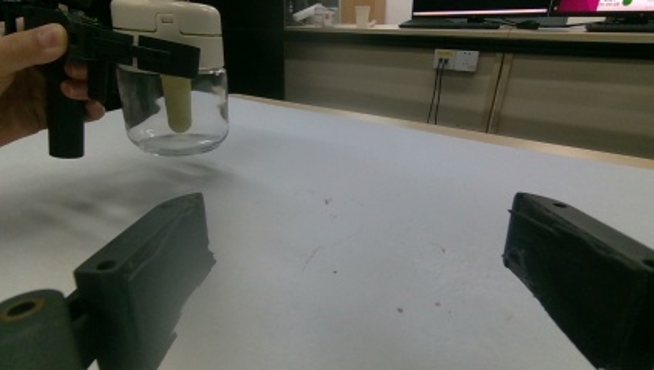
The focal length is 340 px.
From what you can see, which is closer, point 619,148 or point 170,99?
point 170,99

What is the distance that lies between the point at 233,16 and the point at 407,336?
1.258 m

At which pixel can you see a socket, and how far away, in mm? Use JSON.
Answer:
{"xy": [455, 59], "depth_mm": 1345}

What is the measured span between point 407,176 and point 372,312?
17.2 centimetres

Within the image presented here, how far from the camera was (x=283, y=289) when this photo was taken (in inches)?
7.84

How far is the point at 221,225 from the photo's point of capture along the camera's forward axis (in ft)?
0.846

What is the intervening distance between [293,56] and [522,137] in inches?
44.17

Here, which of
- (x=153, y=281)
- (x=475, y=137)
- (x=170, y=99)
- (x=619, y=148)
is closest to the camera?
(x=153, y=281)

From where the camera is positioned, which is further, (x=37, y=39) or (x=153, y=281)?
(x=37, y=39)

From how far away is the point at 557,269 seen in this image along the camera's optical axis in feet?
0.236

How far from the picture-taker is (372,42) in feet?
4.853

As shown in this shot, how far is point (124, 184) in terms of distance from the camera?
1.060 feet

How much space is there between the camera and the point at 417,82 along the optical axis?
146.2 centimetres

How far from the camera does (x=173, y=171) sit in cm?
34.4

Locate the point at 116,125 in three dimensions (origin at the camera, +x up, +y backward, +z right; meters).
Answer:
(0.086, -0.486, -0.306)

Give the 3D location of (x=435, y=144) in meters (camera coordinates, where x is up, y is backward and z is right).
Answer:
(0.049, -0.404, 0.132)

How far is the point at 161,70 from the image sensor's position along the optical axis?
9.15 inches

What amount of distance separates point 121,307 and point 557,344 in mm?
191
